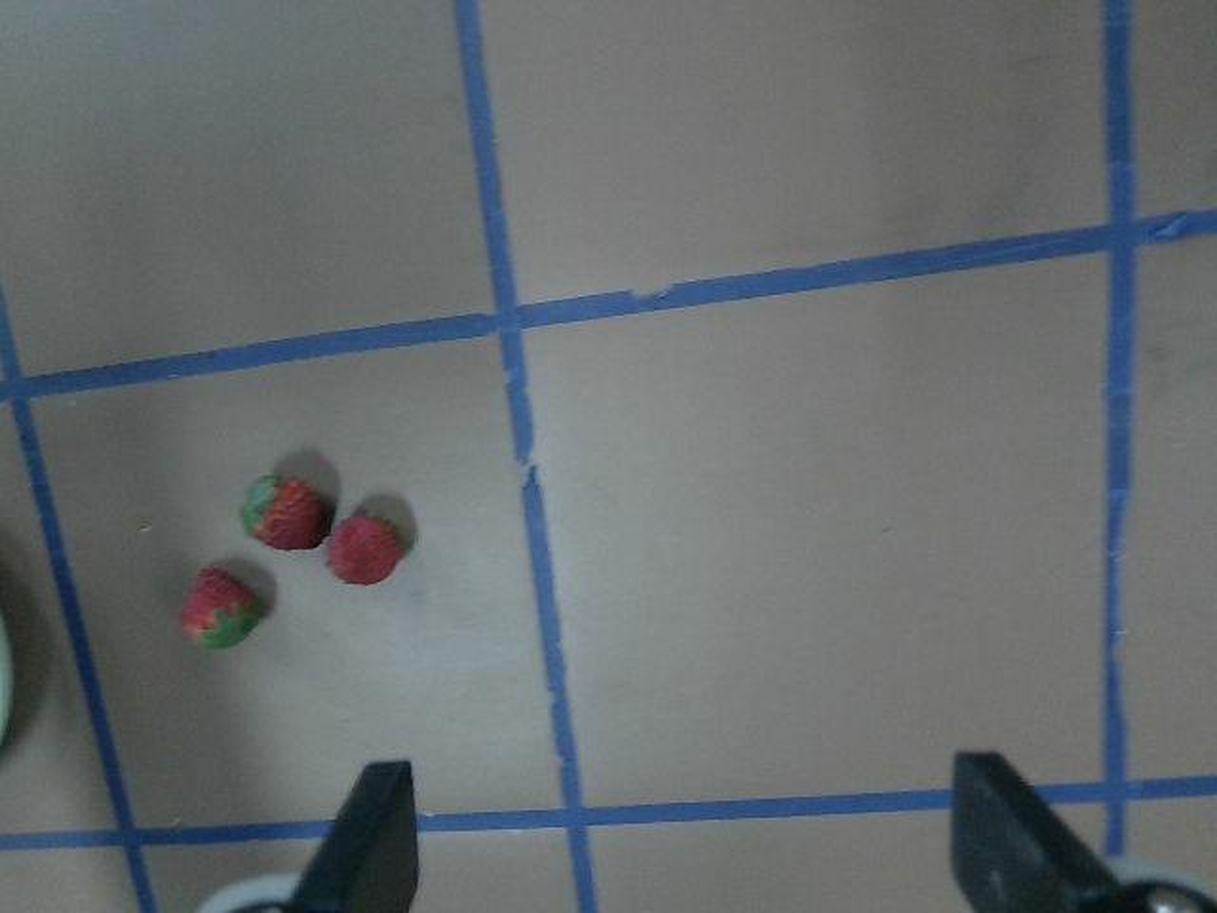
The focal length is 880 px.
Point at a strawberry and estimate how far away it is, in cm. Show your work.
Position in the image: (221, 613)
Edges: (190, 591), (248, 635)
Apparent size = √((248 - 190)² + (635 - 591)²) = 73 px
Actual size ≈ 3.2 cm
Depth = focal length × actual size / apparent size = 880 × 3.2 / 73 = 38.6 cm
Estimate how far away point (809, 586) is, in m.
0.385
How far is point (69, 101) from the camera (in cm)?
37.9
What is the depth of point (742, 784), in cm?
40.9
